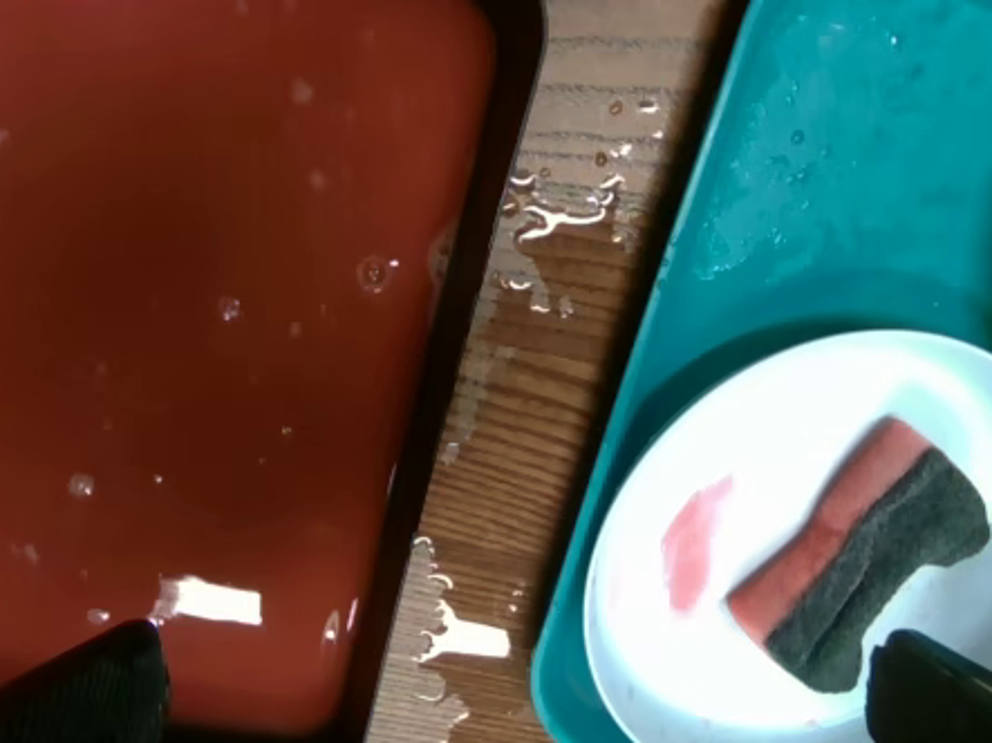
Prompt: How far to go forward till I'm level with the plate at pixel (757,737)? Use a full sentence.
Response: Looking down the gripper's axis, the fingertips are behind the plate at pixel (757,737) by 13.5 centimeters.

Prompt: How far to go forward till I'm level with the sponge at pixel (899,522)? Use a full sentence.
Response: Looking down the gripper's axis, the fingertips are behind the sponge at pixel (899,522) by 13.1 centimeters.

Prompt: How far to go forward till I'm level with the tray at pixel (903,110)? Use a full sentence.
Response: Looking down the gripper's axis, the fingertips are behind the tray at pixel (903,110) by 17.3 centimeters.

Prompt: What lateral and vertical jog brings the TCP onto the line toward the plate at pixel (757,737)? Use a full sentence.
Response: Centering the claw on the plate at pixel (757,737) means moving it 9.8 centimeters right and 17.9 centimeters down.

Prompt: on the wrist cam picture how far up or down is the tray at pixel (903,110) from where the fingers aim
Use a full sentence.
Response: The tool-frame vertical offset from the gripper line to the tray at pixel (903,110) comes out to 5.5 centimeters up.

Prompt: How far left or right of the fingertips is the sponge at pixel (899,522)? Use a full sentence.
Response: The left-right offset of the sponge at pixel (899,522) with respect to the end effector is 12.8 centimeters right.

